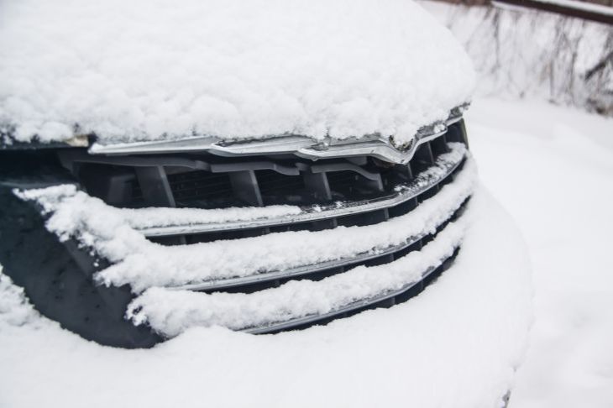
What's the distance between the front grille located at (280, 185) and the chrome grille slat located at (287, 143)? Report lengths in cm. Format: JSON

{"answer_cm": 11.7}

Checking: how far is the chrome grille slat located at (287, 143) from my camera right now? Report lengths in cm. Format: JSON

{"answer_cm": 103.4}

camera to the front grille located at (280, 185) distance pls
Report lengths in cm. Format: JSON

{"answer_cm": 113.0}

